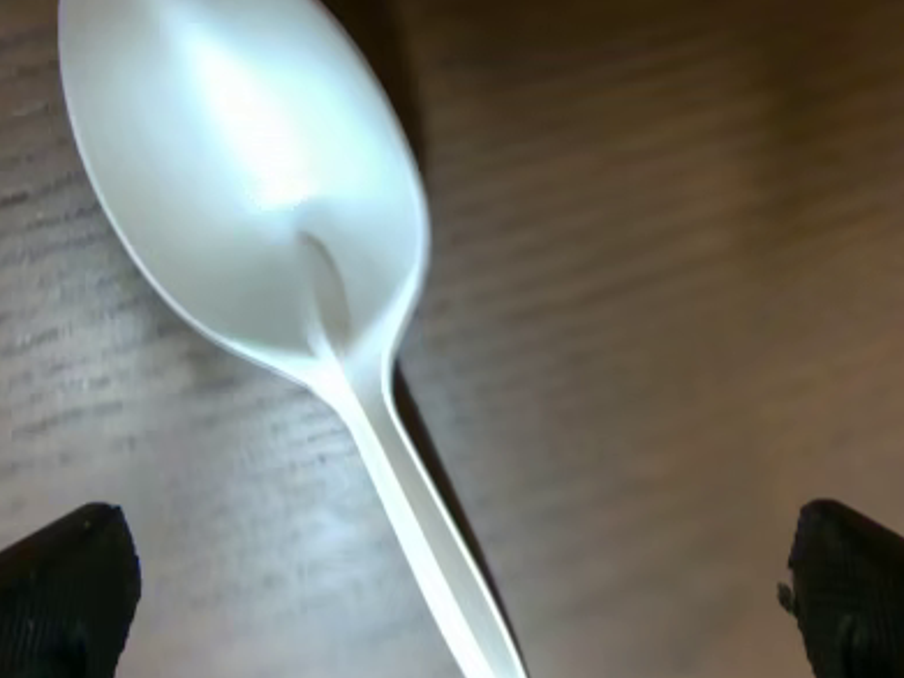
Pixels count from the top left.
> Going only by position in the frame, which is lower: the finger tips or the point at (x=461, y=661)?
the point at (x=461, y=661)
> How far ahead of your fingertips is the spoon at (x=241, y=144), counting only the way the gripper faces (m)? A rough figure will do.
approximately 0.02 meters
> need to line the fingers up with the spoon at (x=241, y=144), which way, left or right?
left
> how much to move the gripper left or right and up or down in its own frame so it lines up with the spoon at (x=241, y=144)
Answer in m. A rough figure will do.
left: 0.03 meters, up: 0.05 meters
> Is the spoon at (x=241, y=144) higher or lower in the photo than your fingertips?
higher
